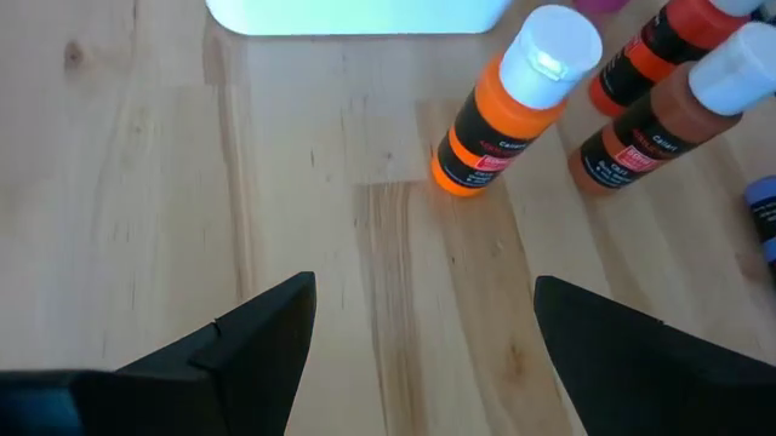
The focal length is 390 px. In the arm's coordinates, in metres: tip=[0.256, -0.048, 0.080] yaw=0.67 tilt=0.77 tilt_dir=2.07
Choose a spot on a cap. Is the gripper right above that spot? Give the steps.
Cap: at (553, 53)
Where the gripper would land: (386, 329)
Gap right in the picture ≈ 0.036 m
Gap up in the picture ≈ 0.070 m
Picture right, in the arm's axes = (cos(yaw), sin(yaw)) = (cos(0.67), sin(0.67)) = (0.784, 0.621)
Picture up, in the arm's axes = (-sin(yaw), cos(yaw)) = (-0.621, 0.784)
Move = gap right × picture right + gap up × picture up = 0.036 × (0.784, 0.621) + 0.070 × (-0.621, 0.784) = (-0.015, 0.077) m
Target = tip + move = (0.256, -0.048) + (-0.015, 0.077) = (0.241, 0.029) m
Length of the move = √((-0.015)² + 0.077²) = 0.078 m
Lined up (within 0.02 m)? 0.078 ≥ 0.02, so no
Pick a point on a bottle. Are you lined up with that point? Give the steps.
Bottle: at (515, 103)
Where the gripper would land: (386, 329)
Gap right in the picture ≈ 0.033 m
Gap up in the picture ≈ 0.068 m
Picture right, in the arm's axes = (cos(yaw), sin(yaw)) = (cos(0.67), sin(0.67)) = (0.784, 0.621)
Picture up, in the arm's axes = (-sin(yaw), cos(yaw)) = (-0.621, 0.784)
Move = gap right × picture right + gap up × picture up = 0.033 × (0.784, 0.621) + 0.068 × (-0.621, 0.784) = (-0.016, 0.074) m
Target = tip + move = (0.256, -0.048) + (-0.016, 0.074) = (0.240, 0.026) m
Length of the move = √((-0.016)² + 0.074²) = 0.076 m
Lined up (within 0.02 m)? 0.076 ≥ 0.02, so no
